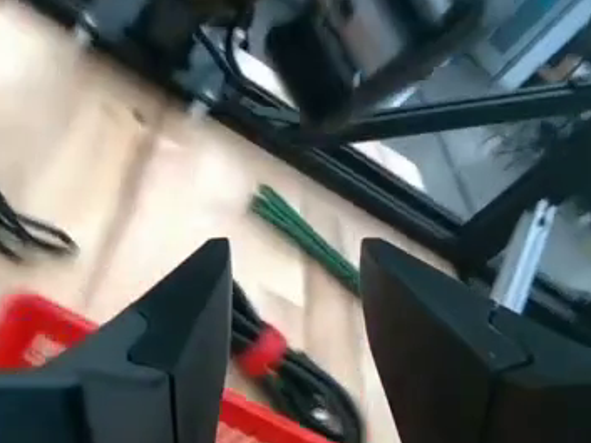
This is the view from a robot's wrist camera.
move needed by the fingertips to reach the red basket @ 35,328, gripper frame
Give it in centimetres. Just the number. Count right and up and forward as positive.

-8.2, -5.5, 5.5

